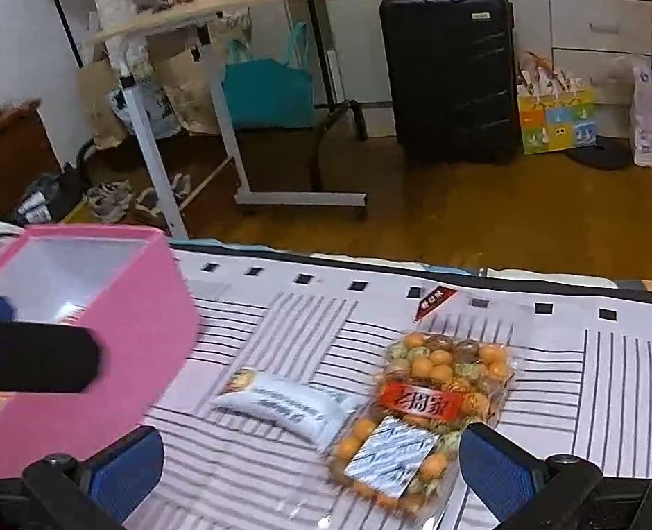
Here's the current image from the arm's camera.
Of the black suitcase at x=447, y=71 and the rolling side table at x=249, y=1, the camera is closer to the rolling side table.
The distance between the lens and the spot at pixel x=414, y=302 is 0.4 m.
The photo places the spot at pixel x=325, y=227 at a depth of 1.4 m.
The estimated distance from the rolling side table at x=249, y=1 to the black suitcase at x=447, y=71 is 0.7 m.
